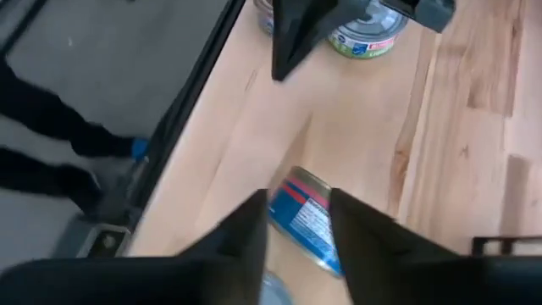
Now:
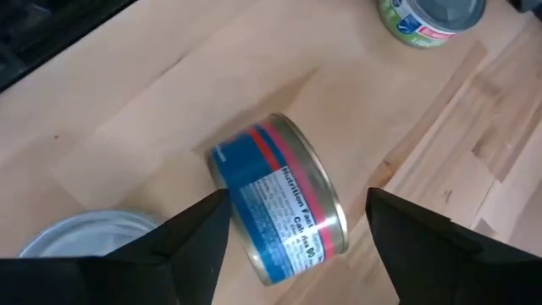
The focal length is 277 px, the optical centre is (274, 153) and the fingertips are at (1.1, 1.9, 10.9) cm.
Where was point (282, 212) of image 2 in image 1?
[320, 226]
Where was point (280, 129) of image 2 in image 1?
[298, 174]
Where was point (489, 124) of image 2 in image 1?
[471, 77]
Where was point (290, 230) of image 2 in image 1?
[330, 235]
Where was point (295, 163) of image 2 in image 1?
[314, 194]
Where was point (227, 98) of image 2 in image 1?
[261, 167]
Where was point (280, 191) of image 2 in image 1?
[312, 214]
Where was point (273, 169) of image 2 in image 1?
[302, 203]
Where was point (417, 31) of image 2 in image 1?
[369, 49]
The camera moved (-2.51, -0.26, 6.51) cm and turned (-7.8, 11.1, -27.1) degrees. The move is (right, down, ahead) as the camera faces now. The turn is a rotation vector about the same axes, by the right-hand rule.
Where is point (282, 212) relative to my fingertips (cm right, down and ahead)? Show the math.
Match in image 1: (320, 226)
Lens distortion: small
Corrected for the turn = (320, 226) rotated by (7.8, -11.1, 27.1) degrees = (239, 188)
Shift in x = 239 − 282 = -43 px
Pixels from centre = 239 − 274 = -35 px
Depth = (focal length × move right − pixels from centre × move ahead) ÷ shift = (277 × (-2.51) − (-35) × 6.51) ÷ (-43) = (-695.27 − (-227.85)) ÷ (-43) = -467.42 ÷ (-43) = 10.9 cm
Right of the camera = (x − centre x) × depth ÷ focal length = (282 − 274) × 10.9 ÷ 277 = 0.3 cm
Down from the camera = (y − centre y) × depth ÷ focal length = (212 − 153) × 10.9 ÷ 277 = 2.3 cm
Offset = (right, down, depth) − fingertips = (0.3, 2.3, 10.9) − (1.1, 1.9, 10.9) = (-0.8, 0.4, 0.0) cm
Between the fingers? yes
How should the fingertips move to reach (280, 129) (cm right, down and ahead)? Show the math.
Match in image 1: (298, 174)
Lens distortion: small
Corrected for the turn = (298, 174) rotated by (7.8, -11.1, 27.1) degrees = (243, 134)
Shift in x = 243 − 280 = -37 px
Pixels from centre = 243 − 274 = -31 px
Depth = (focal length × move right − pixels from centre × move ahead) ÷ shift = (277 × (-2.51) − (-31) × 6.51) ÷ (-37) = (-695.27 − (-201.81)) ÷ (-37) = -493.46 ÷ (-37) = 13.3 cm
Right of the camera = (x − centre x) × depth ÷ focal length = (280 − 274) × 13.3 ÷ 277 = 0.3 cm
Down from the camera = (y − centre y) × depth ÷ focal length = (129 − 153) × 13.3 ÷ 277 = -1.2 cm
Offset = (right, down, depth) − fingertips = (0.3, -1.2, 13.3) − (1.1, 1.9, 10.9) = (-0.8, -3.1, 2.4) cm
Between the fingers? no
